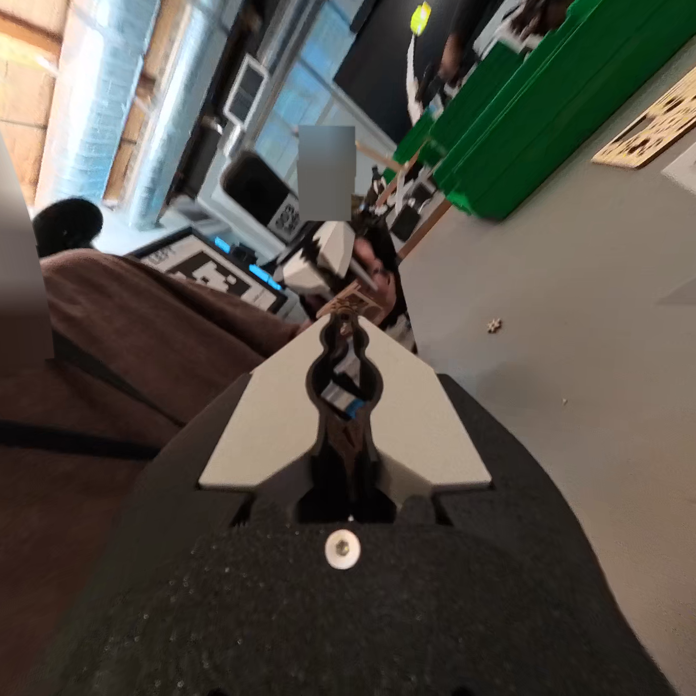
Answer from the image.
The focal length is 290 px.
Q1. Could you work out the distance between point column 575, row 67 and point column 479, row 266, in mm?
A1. Roughly 229 mm in a straight line.

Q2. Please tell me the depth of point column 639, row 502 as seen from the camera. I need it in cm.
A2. 12.9 cm.

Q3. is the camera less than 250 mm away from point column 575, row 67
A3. No.

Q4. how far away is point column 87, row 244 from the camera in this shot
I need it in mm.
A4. About 1564 mm from the camera.

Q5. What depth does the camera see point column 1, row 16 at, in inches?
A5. 76.2 in.

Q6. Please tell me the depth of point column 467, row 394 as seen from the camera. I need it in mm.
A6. 87 mm from the camera.

